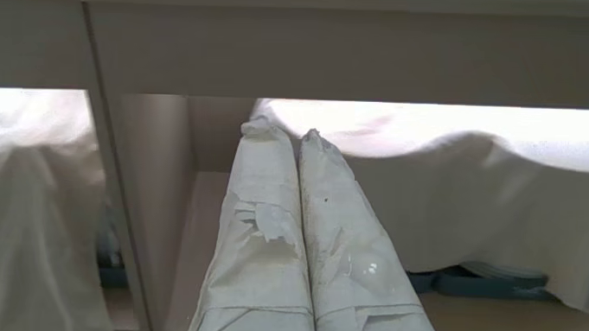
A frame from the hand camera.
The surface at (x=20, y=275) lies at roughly 0.733 m from the camera.
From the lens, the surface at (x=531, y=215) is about 0.726 m away.
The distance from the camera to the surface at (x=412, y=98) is 0.511 m.
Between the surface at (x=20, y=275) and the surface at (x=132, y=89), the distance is 0.388 m.
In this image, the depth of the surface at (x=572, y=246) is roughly 0.729 m.
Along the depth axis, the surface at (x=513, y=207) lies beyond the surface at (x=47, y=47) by 0.245 m.
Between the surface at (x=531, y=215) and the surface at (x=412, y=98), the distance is 0.312 m.
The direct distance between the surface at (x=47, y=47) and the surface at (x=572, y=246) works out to 0.649 m.
